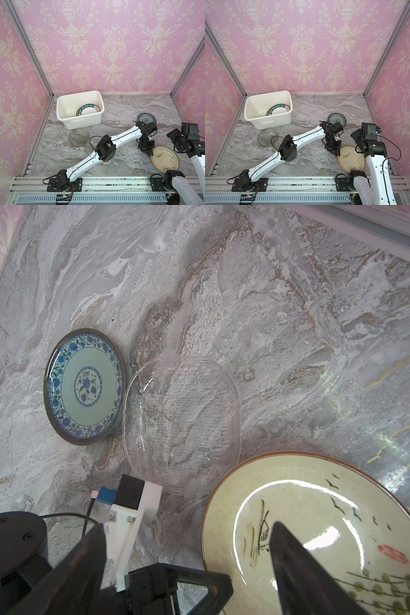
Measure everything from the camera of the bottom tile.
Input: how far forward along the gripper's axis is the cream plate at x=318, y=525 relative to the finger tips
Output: 8.3cm.
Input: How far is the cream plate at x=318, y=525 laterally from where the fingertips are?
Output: Right by 12.7cm.
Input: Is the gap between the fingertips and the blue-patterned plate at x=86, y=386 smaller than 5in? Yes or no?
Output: No.
